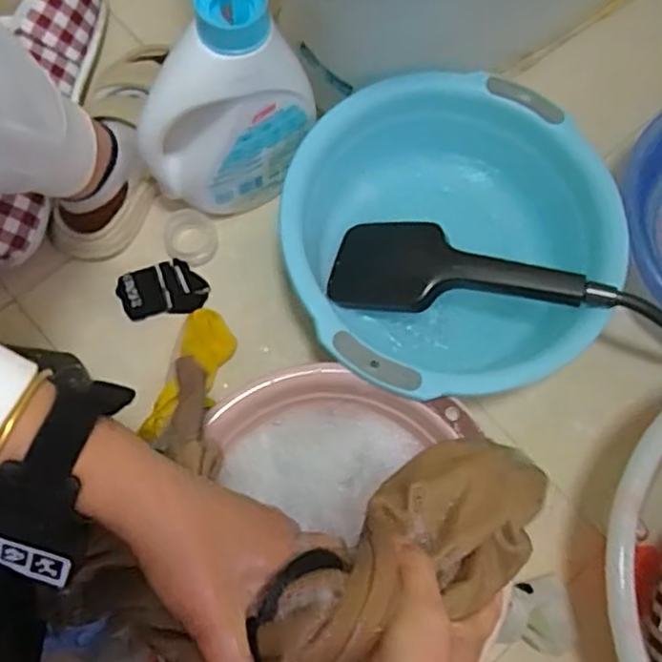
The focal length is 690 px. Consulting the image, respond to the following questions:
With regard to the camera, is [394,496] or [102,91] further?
[102,91]

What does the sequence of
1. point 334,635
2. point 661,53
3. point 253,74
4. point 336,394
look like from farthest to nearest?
point 661,53, point 336,394, point 253,74, point 334,635

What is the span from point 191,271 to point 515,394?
14.11 inches

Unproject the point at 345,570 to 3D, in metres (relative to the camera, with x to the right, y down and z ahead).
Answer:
(0.008, 0.124, 0.356)

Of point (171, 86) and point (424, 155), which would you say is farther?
point (424, 155)

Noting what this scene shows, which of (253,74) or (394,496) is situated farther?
(253,74)

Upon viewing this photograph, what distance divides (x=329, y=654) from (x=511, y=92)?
0.55 metres

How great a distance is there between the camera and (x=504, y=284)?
626 millimetres

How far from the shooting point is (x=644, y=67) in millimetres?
860

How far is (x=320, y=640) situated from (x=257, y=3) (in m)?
0.44

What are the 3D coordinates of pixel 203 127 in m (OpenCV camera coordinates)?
(-0.112, -0.178, 0.601)

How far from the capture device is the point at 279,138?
25.72 inches

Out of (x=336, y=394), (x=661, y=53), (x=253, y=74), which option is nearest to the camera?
(x=253, y=74)

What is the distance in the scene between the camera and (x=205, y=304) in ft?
2.37

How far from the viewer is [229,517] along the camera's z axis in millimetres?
333

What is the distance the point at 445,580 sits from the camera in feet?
1.29

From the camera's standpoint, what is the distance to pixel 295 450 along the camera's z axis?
0.64 meters

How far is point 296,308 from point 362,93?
22.0cm

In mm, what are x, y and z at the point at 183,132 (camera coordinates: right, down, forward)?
(-130, -176, 607)

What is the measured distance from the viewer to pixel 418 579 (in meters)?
0.37

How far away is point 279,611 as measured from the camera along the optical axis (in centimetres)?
32.9

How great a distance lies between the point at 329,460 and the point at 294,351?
0.404 feet

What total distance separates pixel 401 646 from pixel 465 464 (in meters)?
0.12
